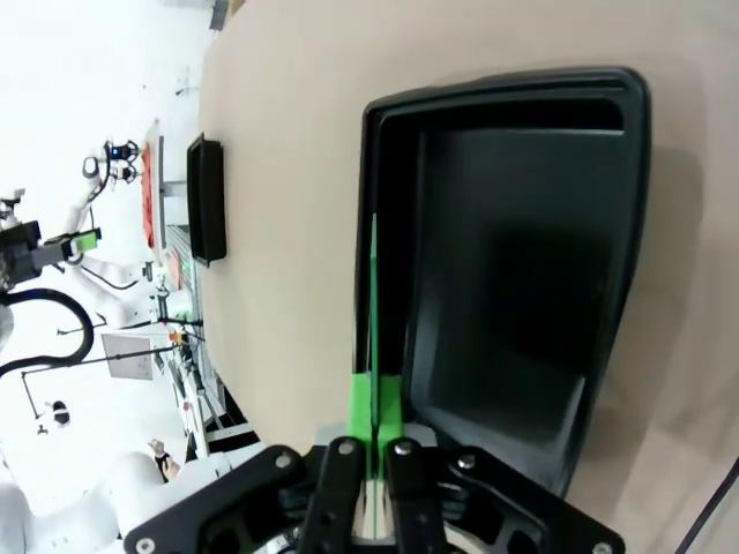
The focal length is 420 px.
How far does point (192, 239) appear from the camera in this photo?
2.062 feet

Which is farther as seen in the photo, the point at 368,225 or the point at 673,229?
the point at 368,225

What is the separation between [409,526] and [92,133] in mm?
3362

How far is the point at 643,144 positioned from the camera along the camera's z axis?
9.1 centimetres

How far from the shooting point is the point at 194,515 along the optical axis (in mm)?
76

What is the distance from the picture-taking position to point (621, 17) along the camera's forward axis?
0.352ft

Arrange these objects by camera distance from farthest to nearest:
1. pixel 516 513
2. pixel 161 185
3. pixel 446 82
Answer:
1. pixel 161 185
2. pixel 446 82
3. pixel 516 513

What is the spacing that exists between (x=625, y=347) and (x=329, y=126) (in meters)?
0.243

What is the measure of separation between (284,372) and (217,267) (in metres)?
0.281

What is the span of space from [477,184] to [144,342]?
2765 mm

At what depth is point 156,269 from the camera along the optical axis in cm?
227.8

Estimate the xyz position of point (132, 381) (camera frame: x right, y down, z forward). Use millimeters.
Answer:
(-1803, 709, 2731)

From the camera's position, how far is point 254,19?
1.341ft

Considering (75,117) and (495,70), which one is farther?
(75,117)

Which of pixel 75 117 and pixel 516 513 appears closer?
pixel 516 513

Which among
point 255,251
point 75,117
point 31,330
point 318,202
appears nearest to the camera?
point 318,202

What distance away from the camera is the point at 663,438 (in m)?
0.116

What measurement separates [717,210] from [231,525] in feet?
0.535

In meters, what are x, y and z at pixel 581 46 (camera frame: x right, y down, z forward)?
(0.082, -0.093, 0.125)

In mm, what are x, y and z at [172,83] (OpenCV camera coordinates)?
(-1504, -1565, 2640)

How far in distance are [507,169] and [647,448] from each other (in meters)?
0.128

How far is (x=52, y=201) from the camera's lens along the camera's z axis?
2404 millimetres

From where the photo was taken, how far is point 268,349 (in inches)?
17.77
